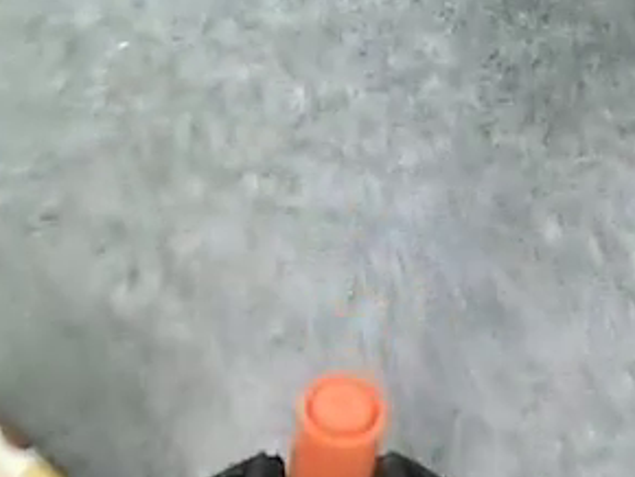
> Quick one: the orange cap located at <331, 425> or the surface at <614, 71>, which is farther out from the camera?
surface at <614, 71>
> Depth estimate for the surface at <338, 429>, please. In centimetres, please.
11.9
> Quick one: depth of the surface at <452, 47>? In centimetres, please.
23.0
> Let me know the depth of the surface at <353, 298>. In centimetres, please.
23.5
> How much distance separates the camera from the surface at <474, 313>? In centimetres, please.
22.8
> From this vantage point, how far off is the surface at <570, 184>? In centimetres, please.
22.4
